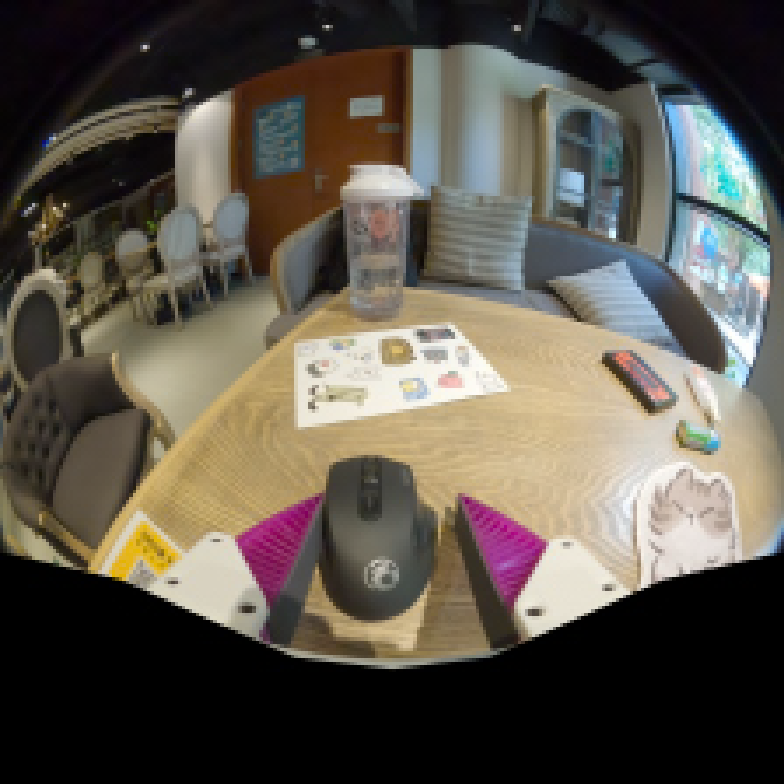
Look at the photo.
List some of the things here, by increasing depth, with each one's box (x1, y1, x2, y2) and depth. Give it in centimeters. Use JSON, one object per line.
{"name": "black red box", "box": [602, 350, 679, 413], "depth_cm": 31.3}
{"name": "clear plastic bottle", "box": [340, 164, 424, 322], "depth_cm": 31.4}
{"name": "white sticker sheet", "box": [294, 322, 508, 430], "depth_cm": 32.6}
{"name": "striped cushion", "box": [550, 259, 676, 346], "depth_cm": 93.6}
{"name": "gray sofa", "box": [266, 200, 728, 374], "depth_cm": 109.1}
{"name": "striped cushion", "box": [424, 186, 532, 290], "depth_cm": 110.6}
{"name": "white chair", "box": [144, 206, 214, 329], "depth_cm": 175.5}
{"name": "white chair", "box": [203, 192, 252, 298], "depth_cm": 226.6}

